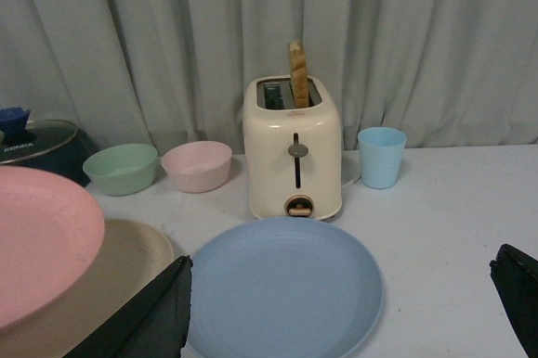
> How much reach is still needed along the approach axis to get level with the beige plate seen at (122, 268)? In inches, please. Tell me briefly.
Looks like 10.5 in.
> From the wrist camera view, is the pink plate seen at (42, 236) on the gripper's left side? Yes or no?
Yes.
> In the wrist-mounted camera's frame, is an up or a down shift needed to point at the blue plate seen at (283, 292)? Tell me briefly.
Camera frame says down.
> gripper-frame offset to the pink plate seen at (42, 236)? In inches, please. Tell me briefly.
Shift 11.2 in left, 7.3 in down and 9.1 in forward.
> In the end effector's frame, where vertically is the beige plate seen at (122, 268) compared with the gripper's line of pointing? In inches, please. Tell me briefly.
It's 10.4 in down.
